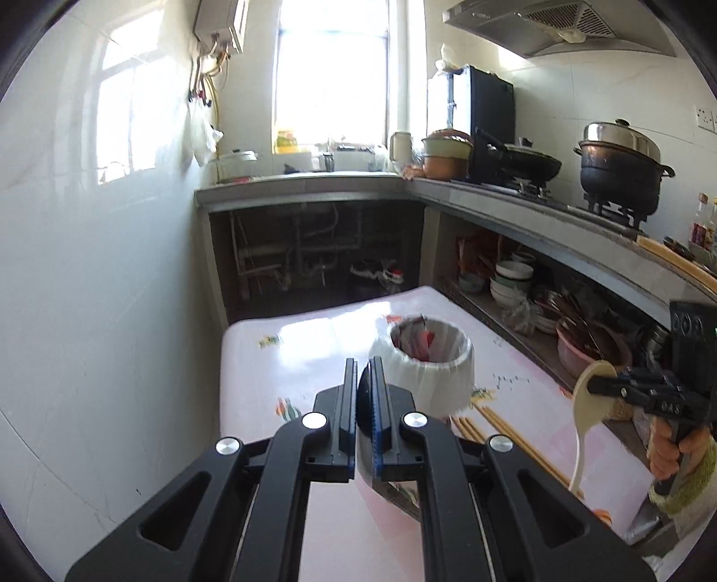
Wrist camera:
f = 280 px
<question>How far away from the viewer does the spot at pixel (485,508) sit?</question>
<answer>5.2 centimetres</answer>
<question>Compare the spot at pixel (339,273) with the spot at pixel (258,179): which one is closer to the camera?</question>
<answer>the spot at pixel (258,179)</answer>
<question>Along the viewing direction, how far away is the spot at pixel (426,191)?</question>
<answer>102.1 centimetres</answer>
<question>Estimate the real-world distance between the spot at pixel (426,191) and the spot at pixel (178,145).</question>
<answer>96.4 centimetres</answer>
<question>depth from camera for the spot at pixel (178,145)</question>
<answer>69.3 centimetres</answer>
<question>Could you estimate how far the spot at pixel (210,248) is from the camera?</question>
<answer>110.8 centimetres</answer>
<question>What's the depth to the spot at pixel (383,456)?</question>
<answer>6.4 centimetres</answer>
